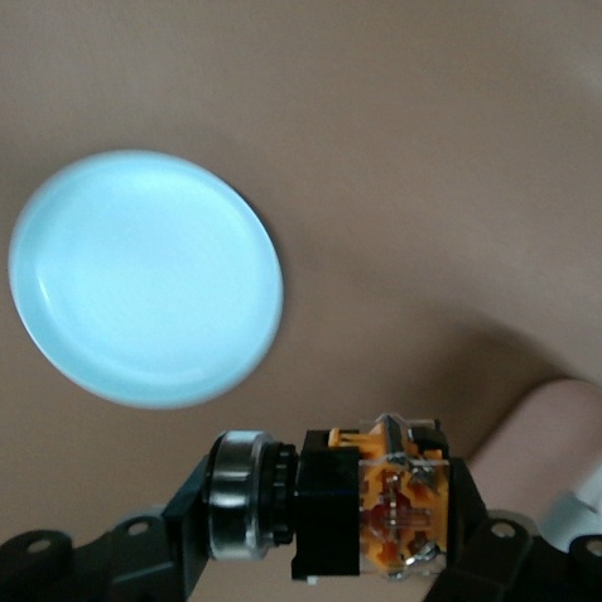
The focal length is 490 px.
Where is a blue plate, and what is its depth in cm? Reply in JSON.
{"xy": [144, 297], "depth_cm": 36.7}
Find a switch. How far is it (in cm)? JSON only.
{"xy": [335, 506], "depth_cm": 12.8}
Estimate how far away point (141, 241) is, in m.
0.356
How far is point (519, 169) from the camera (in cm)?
39.3
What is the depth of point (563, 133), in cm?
39.1
